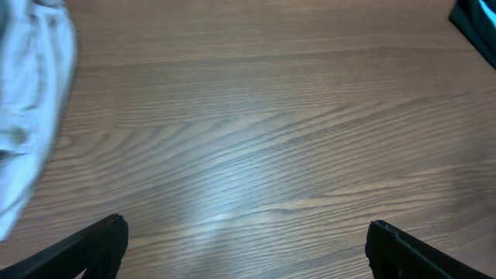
Question: If I wanted my jaws lined up with the cloth near column 39, row 39, how far would I slide sideways in millimeters?
Answer: left by 225mm

Question: Still short of the cloth near column 39, row 39 after the jaws advance 400mm straight ahead? Yes or no?
Answer: no

Question: In the wrist camera's image, what's the vertical gap between the cloth near column 39, row 39 and the gripper's pointing direction in millimeters?
Answer: up by 52mm

